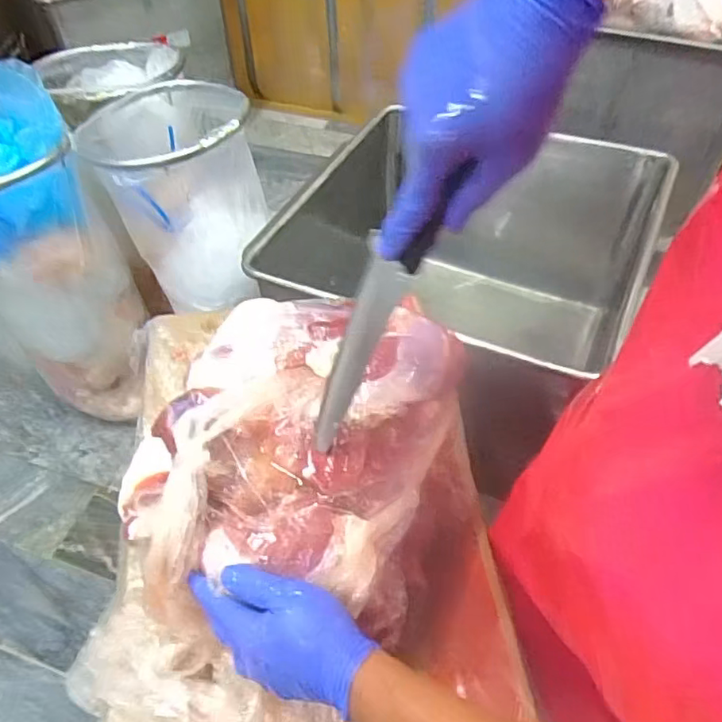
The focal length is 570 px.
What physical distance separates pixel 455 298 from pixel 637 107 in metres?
0.696

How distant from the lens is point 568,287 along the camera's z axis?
1397 millimetres

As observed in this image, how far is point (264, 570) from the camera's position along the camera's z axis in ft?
1.485

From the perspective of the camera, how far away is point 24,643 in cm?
116.9

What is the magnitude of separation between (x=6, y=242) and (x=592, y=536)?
1.125m

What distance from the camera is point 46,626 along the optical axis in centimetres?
119.1

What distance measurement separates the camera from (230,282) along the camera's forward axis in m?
1.277

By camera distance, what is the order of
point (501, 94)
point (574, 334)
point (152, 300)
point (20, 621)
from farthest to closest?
1. point (152, 300)
2. point (574, 334)
3. point (20, 621)
4. point (501, 94)

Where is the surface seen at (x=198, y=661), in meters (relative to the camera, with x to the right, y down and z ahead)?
(-0.142, 0.261, 0.491)

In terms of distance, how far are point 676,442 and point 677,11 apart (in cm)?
165.7

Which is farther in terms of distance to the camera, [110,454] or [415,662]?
[110,454]

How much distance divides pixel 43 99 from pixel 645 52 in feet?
4.332

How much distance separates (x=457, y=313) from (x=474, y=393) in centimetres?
53.6

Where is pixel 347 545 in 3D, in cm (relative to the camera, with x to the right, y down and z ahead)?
(-1.1, 15.1, 46.6)

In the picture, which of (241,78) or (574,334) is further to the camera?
(241,78)

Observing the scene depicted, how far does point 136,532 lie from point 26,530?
1073 mm

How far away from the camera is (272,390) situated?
1.737ft

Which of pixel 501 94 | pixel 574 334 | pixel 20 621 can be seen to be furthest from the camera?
pixel 574 334

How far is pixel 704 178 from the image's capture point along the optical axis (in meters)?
1.618

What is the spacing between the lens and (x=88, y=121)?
3.518ft

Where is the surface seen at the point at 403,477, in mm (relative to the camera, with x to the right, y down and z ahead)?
(37, 103, 503)

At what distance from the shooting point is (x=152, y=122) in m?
1.180

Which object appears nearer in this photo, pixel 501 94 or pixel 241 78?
pixel 501 94
